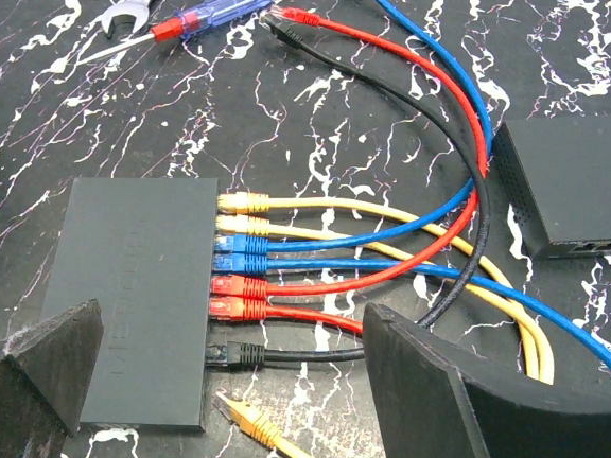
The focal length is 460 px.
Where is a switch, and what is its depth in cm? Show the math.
Position in the image: (132, 286)
Edges: (44, 294), (206, 304)
Size in pixels = sqrt((206 - 44)**2 + (304 - 294)**2) = 162 px
Physical size ~ 9.8 cm
Distance = focal length * physical size / size in pixels = 460 * 9.8 / 162 = 27.8 cm
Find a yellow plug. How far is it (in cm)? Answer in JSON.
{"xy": [240, 408], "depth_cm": 25.2}
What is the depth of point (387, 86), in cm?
36.7
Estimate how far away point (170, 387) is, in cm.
24.7
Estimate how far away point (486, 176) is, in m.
0.33
